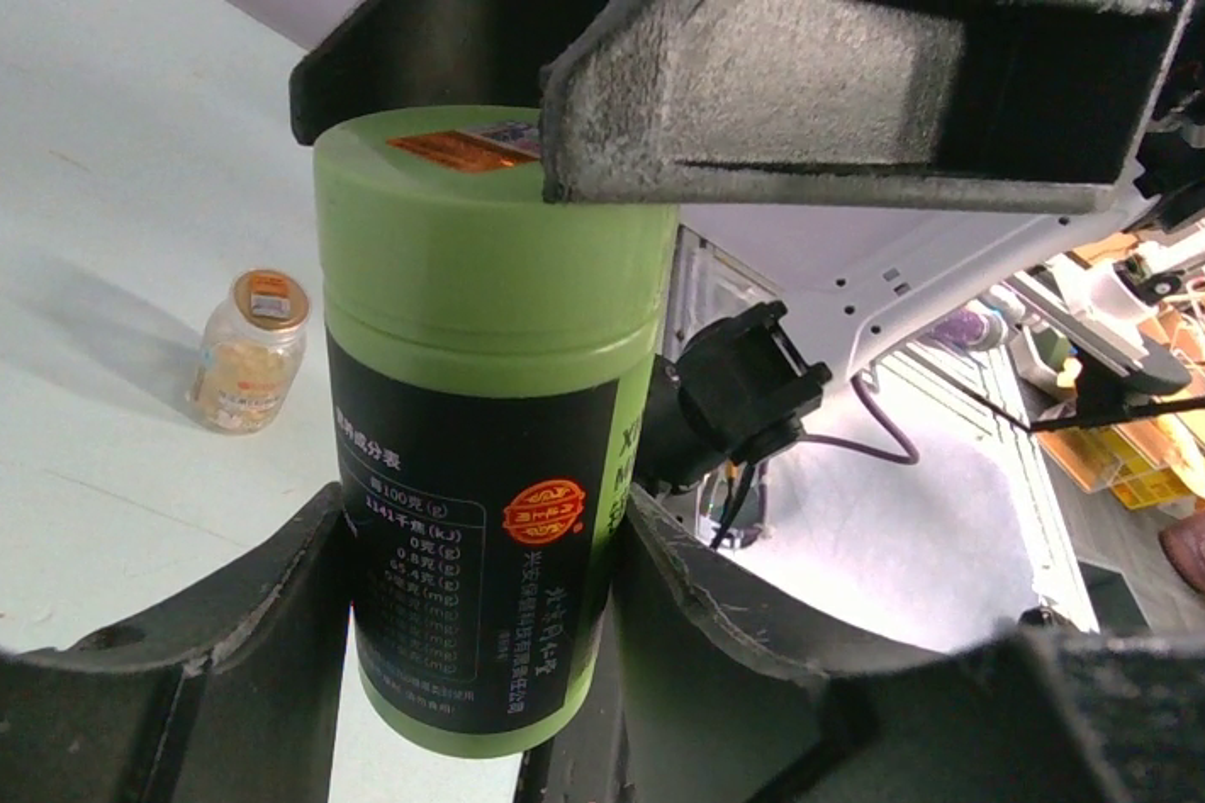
> Ignore everything else; how wide is the green bottle, in metres? Number only.
0.044
> Quick question, how long is the green bottle, in metres? Number only.
0.110
> The green bottle — depth, in metres? Number only.
0.090
